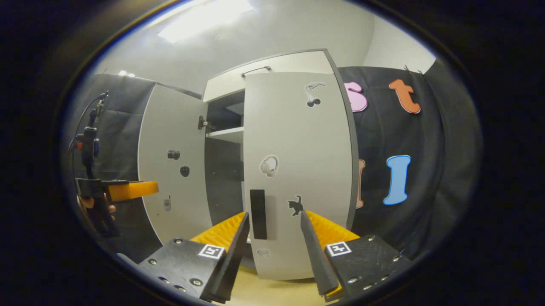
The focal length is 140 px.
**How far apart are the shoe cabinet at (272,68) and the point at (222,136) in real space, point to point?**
about 35.3 cm

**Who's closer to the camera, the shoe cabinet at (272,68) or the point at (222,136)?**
the shoe cabinet at (272,68)

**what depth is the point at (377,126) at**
about 52.4 cm

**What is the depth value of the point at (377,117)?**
about 52.6 cm

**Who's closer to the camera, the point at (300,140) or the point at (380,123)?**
the point at (300,140)

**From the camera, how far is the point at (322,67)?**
about 31.8 cm

